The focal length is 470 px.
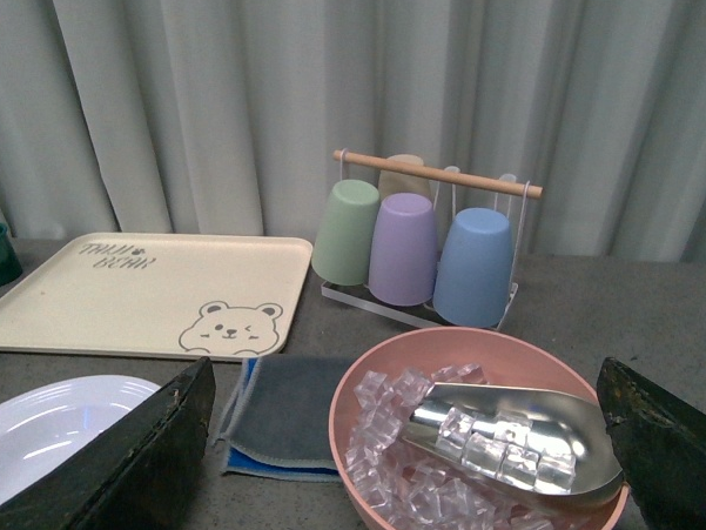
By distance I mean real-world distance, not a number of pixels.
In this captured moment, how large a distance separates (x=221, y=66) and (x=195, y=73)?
34mm

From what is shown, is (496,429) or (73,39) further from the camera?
(73,39)

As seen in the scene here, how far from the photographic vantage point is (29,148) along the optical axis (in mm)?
674

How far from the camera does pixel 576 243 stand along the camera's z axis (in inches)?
28.68

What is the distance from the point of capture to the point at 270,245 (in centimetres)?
74.4

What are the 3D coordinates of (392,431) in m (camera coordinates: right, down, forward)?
(0.029, 0.123, 0.344)

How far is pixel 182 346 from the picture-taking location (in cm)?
54.0

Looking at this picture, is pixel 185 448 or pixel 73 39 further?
pixel 73 39

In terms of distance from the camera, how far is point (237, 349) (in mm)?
532

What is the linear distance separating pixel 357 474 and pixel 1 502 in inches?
11.50

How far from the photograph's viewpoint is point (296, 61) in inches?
23.53

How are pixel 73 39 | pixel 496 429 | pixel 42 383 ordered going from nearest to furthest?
pixel 496 429
pixel 42 383
pixel 73 39

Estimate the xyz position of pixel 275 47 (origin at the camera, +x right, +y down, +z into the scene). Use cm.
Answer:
(-10.0, -28.0, 60.0)

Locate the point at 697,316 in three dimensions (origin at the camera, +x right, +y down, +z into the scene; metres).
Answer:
(0.435, 0.065, 0.580)

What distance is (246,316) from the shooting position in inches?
23.04

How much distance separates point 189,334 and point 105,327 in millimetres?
110

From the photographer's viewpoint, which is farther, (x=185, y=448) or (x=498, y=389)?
(x=498, y=389)

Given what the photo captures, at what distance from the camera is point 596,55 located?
1.984 ft

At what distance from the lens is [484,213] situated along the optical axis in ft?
1.512

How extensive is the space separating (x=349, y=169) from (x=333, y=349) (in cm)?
24.7

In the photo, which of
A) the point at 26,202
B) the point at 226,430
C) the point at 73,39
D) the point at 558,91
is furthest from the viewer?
the point at 26,202

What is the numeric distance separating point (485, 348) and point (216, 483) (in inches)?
9.97

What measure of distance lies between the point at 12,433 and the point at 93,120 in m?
0.411
